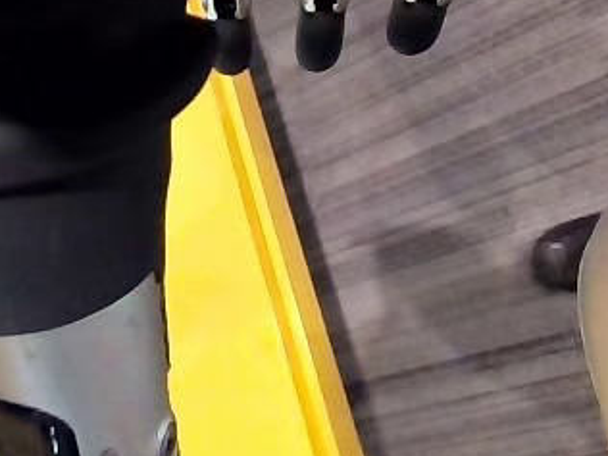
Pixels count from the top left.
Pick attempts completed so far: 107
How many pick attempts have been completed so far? 107 pick attempts have been completed so far.
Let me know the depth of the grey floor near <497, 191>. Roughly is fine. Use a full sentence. The range from the camera to the grey floor near <497, 191> is 62cm.
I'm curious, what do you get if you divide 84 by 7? 84 divided by 7 is 12.
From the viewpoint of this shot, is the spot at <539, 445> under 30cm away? No.
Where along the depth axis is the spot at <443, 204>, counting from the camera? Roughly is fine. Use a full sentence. Relative to the camera, the spot at <443, 204> sits at a depth of 63cm.
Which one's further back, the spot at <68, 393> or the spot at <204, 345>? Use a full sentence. In this photo, of the spot at <68, 393> and the spot at <204, 345>, the more distant one is the spot at <204, 345>.
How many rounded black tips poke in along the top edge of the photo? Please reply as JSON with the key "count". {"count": 3}
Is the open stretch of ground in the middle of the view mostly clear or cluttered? It is mostly clear.
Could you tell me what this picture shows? A wrist camera looks down past dark gripper parts at a bright yellow surface with a raised edge, above a grey wood-look floor with a dark, rounded, shoe-like shape at the right.
